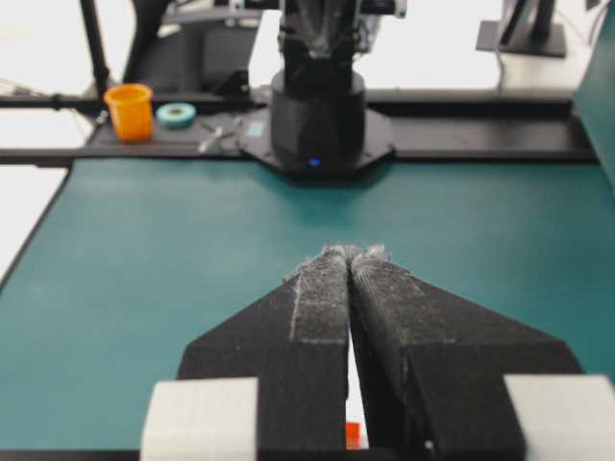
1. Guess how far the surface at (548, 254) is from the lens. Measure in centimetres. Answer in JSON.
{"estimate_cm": 65.8}
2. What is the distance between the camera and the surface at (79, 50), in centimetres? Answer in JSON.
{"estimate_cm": 233.0}
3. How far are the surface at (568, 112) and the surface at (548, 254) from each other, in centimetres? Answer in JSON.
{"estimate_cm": 36.8}
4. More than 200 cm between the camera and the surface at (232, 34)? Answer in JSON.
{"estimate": false}
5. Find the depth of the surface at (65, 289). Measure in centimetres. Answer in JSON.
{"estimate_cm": 60.3}
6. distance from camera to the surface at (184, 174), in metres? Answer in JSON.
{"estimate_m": 0.779}
